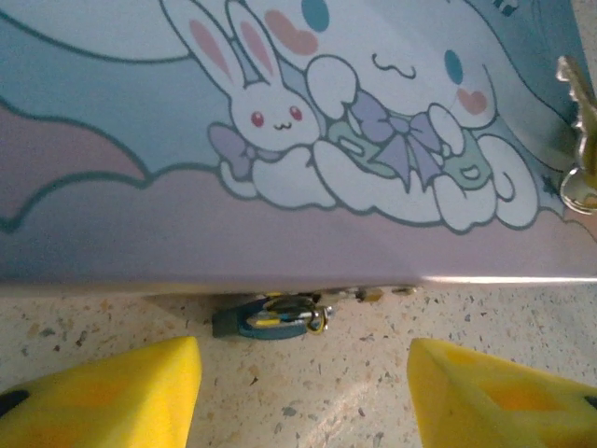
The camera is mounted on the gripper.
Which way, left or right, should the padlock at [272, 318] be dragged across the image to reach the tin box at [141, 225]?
left

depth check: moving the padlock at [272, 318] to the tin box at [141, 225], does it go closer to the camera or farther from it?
closer

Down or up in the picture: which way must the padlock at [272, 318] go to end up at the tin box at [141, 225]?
up

